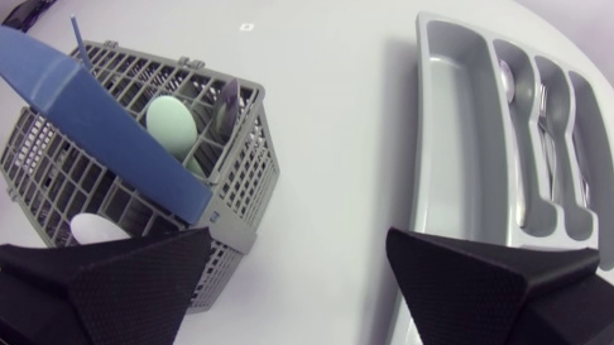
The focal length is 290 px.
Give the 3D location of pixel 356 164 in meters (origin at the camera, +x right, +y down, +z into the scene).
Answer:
(0.046, -0.007, 0.263)

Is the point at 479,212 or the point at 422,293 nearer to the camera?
the point at 422,293

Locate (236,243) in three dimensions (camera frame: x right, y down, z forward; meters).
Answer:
(-0.048, 0.049, 0.188)

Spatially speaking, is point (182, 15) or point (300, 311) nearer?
point (300, 311)

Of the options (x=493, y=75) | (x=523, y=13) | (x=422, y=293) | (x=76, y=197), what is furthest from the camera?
(x=523, y=13)

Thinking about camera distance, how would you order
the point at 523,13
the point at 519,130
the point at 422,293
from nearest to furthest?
the point at 422,293 → the point at 519,130 → the point at 523,13

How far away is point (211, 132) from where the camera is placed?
0.145m

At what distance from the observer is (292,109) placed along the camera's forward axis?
28.9cm

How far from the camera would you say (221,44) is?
0.334m

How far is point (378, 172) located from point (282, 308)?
14.7cm

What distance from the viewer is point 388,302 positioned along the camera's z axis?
0.704 ft

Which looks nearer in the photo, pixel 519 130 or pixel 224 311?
pixel 224 311

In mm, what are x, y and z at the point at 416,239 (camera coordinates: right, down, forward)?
(34, 21, 82)

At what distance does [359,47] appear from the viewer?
0.323 metres

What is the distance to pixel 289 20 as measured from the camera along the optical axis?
0.348m

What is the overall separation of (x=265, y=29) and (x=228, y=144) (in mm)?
265

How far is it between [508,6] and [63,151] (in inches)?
26.24

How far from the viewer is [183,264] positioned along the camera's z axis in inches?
3.16

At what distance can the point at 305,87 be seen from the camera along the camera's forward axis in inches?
11.82

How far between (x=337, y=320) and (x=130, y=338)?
192mm

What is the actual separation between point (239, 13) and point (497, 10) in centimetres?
44.1

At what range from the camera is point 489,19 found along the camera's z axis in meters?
0.353
